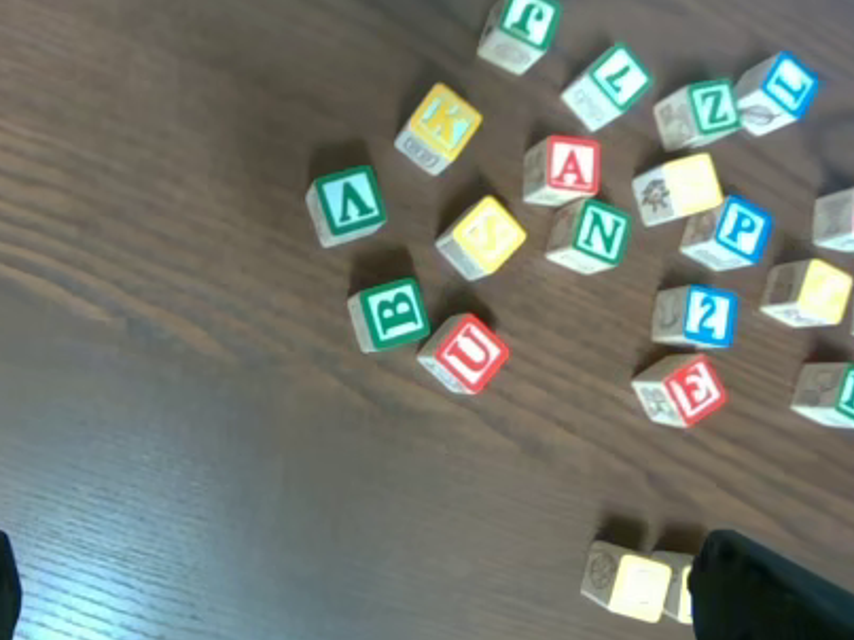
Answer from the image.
Would a leftward swipe starting at the wooden block seen at (443, 123), as seen by the camera, head toward the blue-lettered block seen at (727, 232)?
no

After turning the image a quarter turn clockwise, would the wooden block seen at (443, 123) sit above or below the blue-lettered block seen at (727, 232)?
above

Compared with the blue-lettered block seen at (727, 232), does the red-bordered cube seen at (463, 357) have more room between it and the photo's top edge?
yes

